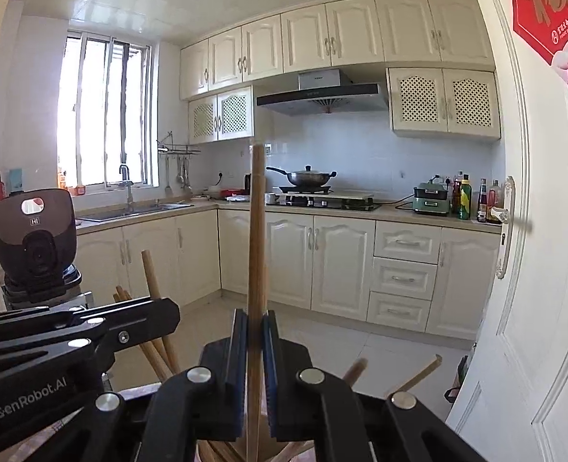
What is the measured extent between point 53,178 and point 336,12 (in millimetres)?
2269

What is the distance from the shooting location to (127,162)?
7.063 feet

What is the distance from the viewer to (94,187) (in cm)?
189.1

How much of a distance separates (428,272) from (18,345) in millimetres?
1785

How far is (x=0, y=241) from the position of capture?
1.691 feet

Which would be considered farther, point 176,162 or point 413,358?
point 176,162

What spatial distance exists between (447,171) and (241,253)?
1.648 m

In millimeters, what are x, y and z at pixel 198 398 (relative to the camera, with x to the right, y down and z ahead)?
(-22, 45, 67)

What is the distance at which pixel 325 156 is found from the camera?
7.567 feet

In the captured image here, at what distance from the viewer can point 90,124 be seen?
1.812m

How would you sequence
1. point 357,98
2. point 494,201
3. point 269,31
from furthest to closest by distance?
point 269,31, point 357,98, point 494,201

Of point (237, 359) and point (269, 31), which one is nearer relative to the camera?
point (237, 359)

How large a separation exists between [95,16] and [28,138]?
1.062m

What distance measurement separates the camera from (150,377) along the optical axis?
50.88 inches

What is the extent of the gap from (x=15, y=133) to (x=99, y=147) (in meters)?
0.742

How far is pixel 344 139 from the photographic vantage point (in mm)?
2209

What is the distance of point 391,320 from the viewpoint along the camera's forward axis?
1.731 meters

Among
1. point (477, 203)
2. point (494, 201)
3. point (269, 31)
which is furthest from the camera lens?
point (269, 31)

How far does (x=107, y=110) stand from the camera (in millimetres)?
1924

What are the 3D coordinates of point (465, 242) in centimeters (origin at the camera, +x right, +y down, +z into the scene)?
(102.1, 5.3, 143.4)

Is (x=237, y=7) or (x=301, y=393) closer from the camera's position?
(x=301, y=393)

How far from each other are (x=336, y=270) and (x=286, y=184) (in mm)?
935

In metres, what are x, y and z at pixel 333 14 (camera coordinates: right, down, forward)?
(0.393, -1.525, 1.658)
